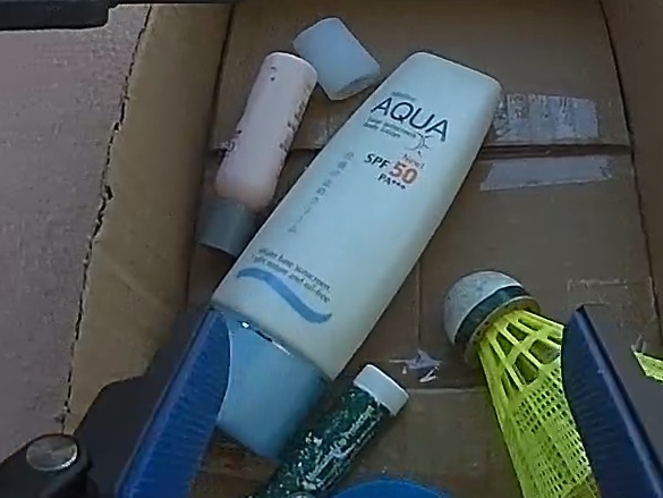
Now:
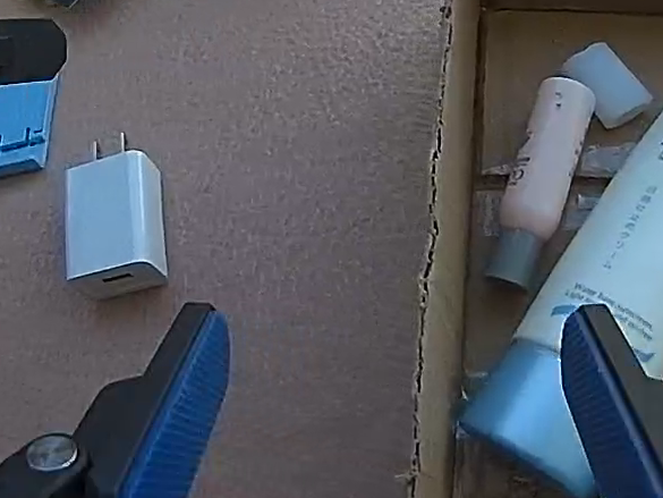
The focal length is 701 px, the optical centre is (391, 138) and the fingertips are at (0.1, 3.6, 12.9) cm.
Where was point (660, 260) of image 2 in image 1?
[349, 223]
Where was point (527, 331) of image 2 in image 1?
[220, 296]
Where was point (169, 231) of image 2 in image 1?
out of view
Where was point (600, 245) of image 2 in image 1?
[291, 211]
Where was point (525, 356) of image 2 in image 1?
[223, 322]
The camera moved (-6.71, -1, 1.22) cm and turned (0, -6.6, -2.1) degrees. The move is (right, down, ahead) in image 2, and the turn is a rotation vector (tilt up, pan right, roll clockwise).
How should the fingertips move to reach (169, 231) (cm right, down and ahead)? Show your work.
Same point in image 1: out of view, so can't triangulate
Depth by eye ≈ 25.4 cm
Right of the camera ≈ -8.4 cm
Down from the camera ≈ 3.5 cm
Offset = (right, down, depth) − fingertips = (-8.4, 3.5, 25.4) − (0.1, 3.6, 12.9) = (-8.5, -0.1, 12.5) cm
Between the fingers? no
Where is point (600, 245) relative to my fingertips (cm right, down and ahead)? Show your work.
Same point in image 1: (291, 211)
Lens distortion: small
Corrected for the turn = (291, 211) rotated by (0, 6.6, 2.1) degrees = (370, 208)
Parallax in x = 370 − 600 = -230 px
Pixels from centre = 370 − 391 = -21 px
Depth = (focal length × move right − pixels from centre × move ahead) ÷ parallax = (701 × (-6.71) − (-21) × 1.22) ÷ (-230) = (-4703.71 − (-25.62)) ÷ (-230) = -4678.09 ÷ (-230) = 20.3 cm
Right of the camera ≈ 6.3 cm
Down from the camera ≈ 3.2 cm
Offset = (right, down, depth) − fingertips = (6.3, 3.2, 20.3) − (0.1, 3.6, 12.9) = (6.2, -0.4, 7.4) cm
Between the fingers? no
